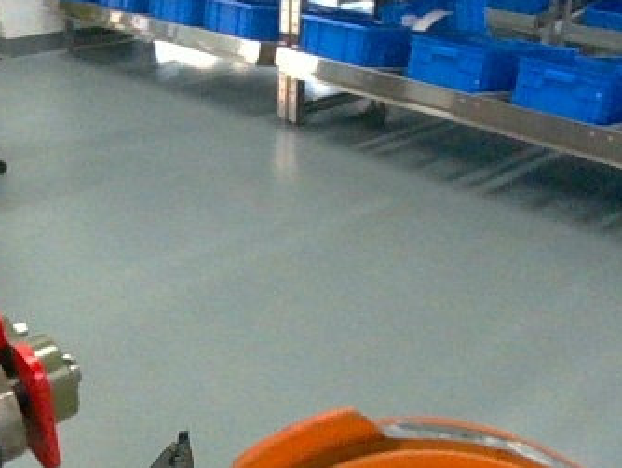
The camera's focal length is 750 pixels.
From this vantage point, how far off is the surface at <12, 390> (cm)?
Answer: 49 cm
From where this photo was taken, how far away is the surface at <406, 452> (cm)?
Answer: 7 cm
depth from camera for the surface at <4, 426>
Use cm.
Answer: 47 cm
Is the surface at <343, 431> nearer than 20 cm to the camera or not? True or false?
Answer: True
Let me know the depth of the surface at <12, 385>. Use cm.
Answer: 50 cm
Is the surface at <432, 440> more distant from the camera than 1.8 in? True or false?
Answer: True
